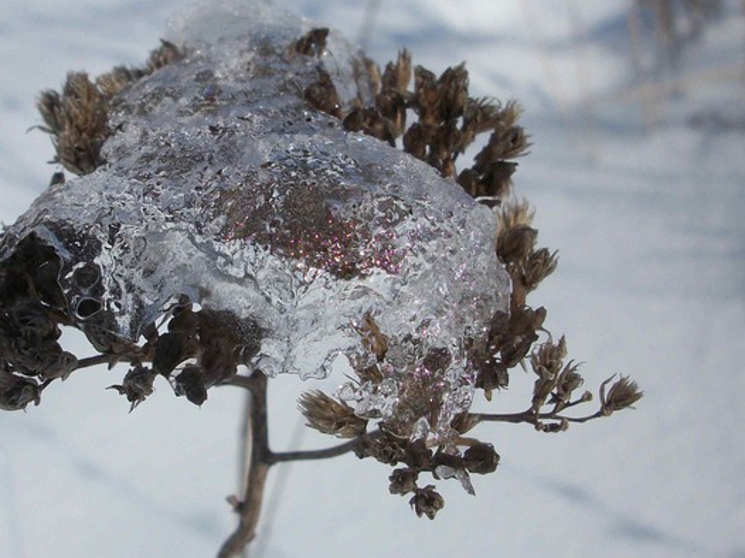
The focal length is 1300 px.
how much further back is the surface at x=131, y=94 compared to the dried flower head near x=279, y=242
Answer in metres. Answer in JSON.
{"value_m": 0.02}
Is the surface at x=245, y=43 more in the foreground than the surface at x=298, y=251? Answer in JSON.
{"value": false}
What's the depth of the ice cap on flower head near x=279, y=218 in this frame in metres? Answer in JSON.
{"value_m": 0.14}
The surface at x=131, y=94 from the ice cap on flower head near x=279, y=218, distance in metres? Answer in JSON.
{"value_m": 0.03}
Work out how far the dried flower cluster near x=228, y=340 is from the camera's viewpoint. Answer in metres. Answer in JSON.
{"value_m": 0.14}
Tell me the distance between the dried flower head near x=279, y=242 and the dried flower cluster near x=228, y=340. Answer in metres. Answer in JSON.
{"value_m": 0.01}
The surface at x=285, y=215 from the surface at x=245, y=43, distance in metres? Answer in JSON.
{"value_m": 0.04}
